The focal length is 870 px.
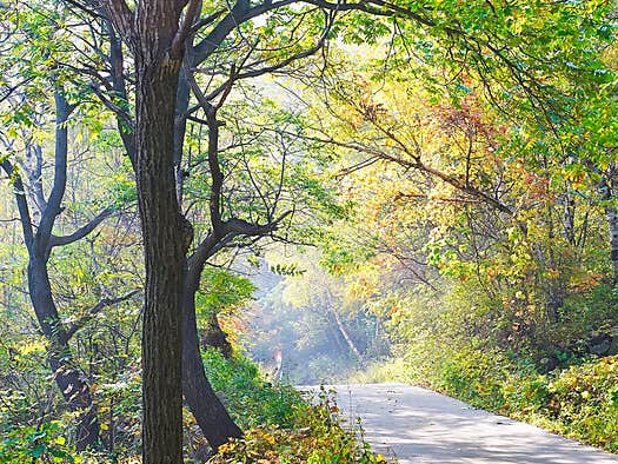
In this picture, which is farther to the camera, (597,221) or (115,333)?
(597,221)

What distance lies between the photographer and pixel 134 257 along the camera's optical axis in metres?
18.7

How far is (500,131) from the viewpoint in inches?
569

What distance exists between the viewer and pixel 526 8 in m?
7.73

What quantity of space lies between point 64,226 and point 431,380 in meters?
10.6

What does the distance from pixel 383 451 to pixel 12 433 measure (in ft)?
14.3

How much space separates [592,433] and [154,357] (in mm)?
6575

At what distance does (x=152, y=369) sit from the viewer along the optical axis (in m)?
4.85

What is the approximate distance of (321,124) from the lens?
15.9 metres

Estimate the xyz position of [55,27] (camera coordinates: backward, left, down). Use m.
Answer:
(-9.39, 2.64, -2.14)

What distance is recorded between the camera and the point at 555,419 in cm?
1166

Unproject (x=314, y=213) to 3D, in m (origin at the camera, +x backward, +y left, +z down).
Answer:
(-14.47, -0.10, -0.30)

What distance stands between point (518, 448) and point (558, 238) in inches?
264

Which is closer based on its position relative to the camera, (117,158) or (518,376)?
(518,376)

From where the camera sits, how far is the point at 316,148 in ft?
44.2

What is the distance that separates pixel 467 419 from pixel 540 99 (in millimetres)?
6005

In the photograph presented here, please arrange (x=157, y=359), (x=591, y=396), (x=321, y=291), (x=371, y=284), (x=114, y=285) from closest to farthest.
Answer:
(x=157, y=359) < (x=591, y=396) < (x=114, y=285) < (x=371, y=284) < (x=321, y=291)

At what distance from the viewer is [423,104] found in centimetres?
1517

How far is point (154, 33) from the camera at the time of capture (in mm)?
4865

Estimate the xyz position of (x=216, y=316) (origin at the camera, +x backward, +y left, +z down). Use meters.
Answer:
(-18.14, 1.90, 1.73)

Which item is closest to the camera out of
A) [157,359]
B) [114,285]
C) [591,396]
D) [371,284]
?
[157,359]

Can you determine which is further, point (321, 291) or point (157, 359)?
point (321, 291)

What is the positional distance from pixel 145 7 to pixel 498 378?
1143 cm
